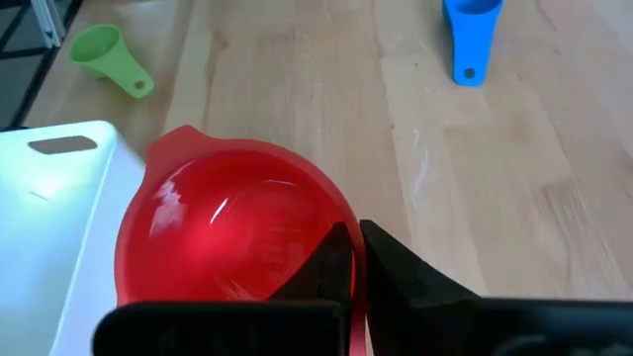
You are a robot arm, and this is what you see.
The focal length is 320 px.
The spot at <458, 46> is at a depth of 31.9 cm.
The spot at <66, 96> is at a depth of 38.9 cm.
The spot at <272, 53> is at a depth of 37.7 cm.
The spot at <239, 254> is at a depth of 12.3 cm.
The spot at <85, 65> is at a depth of 35.7 cm.
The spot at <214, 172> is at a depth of 11.4 cm.
